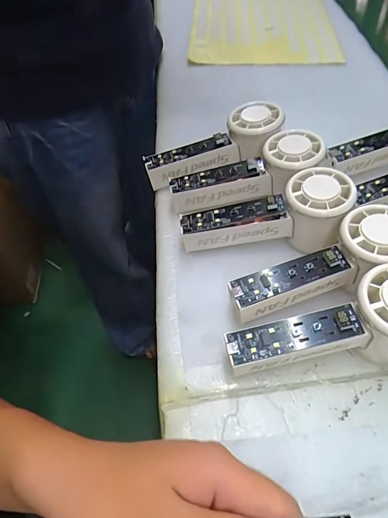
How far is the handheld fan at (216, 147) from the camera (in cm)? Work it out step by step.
Opposite edges: (145, 165), (285, 119)
Actual size ≈ 15.7 cm
Size in pixels = √((285 − 145)² + (165 − 119)²) = 147 px
Focal length ≈ 370 px
Depth = focal length × actual size / size in pixels = 370 × 15.7 / 147 = 39.5 cm
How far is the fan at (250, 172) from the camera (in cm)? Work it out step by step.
Opposite edges: (175, 210), (323, 144)
Actual size ≈ 15.9 cm
Size in pixels = √((323 − 175)² + (210 − 144)²) = 162 px
Depth = focal length × actual size / size in pixels = 370 × 15.9 / 162 = 36.3 cm
